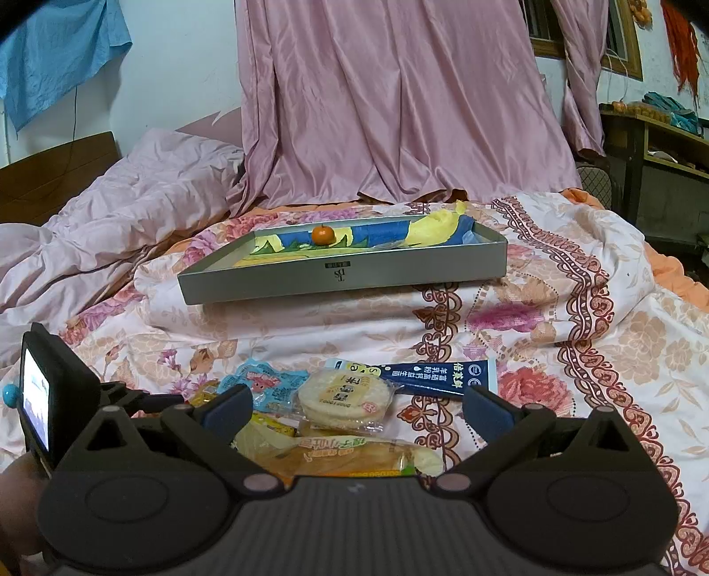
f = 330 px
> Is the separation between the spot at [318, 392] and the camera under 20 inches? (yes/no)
Yes
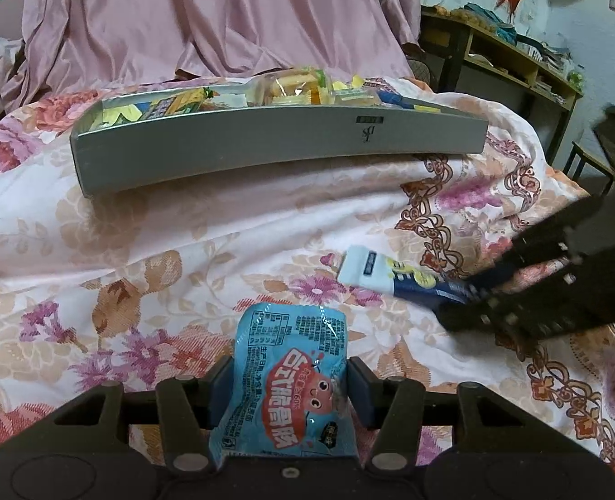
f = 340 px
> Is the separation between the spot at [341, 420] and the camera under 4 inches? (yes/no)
No
